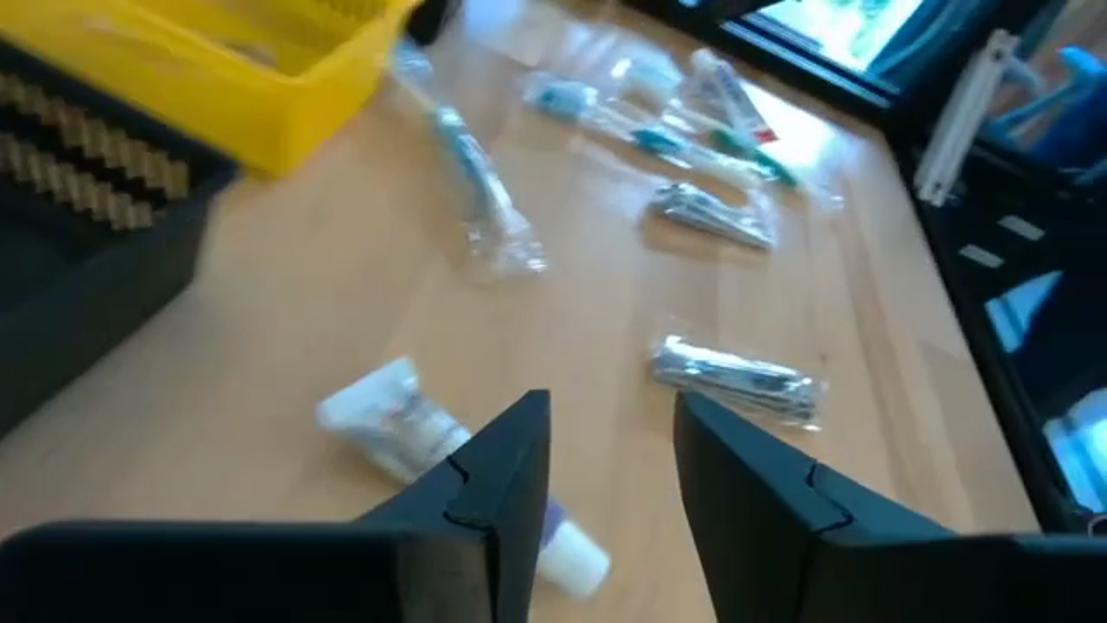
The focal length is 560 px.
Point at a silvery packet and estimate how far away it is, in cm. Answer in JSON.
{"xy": [735, 376], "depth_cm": 25.3}
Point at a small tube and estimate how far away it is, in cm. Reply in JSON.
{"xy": [396, 421], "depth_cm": 17.1}
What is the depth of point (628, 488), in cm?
20.9
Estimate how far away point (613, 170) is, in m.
0.335
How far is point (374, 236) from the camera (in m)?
0.240
